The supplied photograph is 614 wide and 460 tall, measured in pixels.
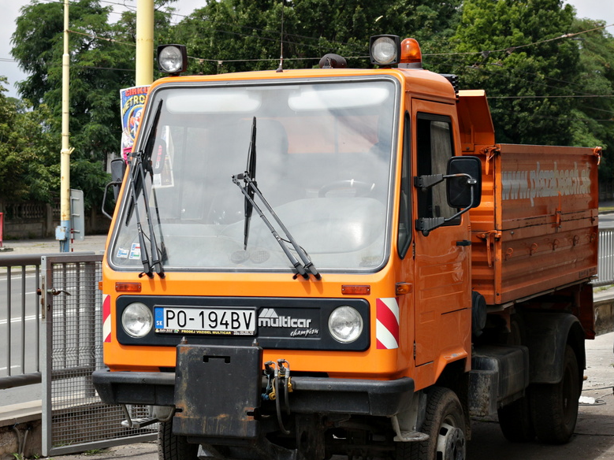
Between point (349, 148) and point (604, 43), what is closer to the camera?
point (349, 148)

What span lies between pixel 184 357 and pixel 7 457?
2649mm

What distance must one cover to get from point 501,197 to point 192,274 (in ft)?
8.60

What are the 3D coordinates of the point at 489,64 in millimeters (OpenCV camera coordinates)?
(10081, -9185, 59039)

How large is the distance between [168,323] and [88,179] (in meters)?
45.4

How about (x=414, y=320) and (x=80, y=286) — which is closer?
(x=414, y=320)

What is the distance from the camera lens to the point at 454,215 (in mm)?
6282

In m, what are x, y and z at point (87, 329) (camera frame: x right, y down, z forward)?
(-1.69, 0.77, 8.24)

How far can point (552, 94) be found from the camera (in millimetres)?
62328

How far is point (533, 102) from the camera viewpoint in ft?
196

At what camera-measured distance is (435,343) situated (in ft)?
20.5

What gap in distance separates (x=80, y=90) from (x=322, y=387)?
4799 centimetres

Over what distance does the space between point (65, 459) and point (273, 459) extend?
266 cm

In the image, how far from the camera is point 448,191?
20.0 feet

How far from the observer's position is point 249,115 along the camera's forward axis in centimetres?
631

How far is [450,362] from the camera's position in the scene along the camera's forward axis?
260 inches

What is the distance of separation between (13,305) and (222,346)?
2.74 m

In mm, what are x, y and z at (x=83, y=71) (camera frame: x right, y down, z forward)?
(-10942, -7764, 52211)

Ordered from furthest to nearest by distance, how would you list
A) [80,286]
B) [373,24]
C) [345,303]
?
1. [373,24]
2. [80,286]
3. [345,303]

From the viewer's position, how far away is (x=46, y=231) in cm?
4364

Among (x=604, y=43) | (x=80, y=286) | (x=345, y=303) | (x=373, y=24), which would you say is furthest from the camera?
(x=604, y=43)

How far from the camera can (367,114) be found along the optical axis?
6.10m

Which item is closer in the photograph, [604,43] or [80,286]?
[80,286]
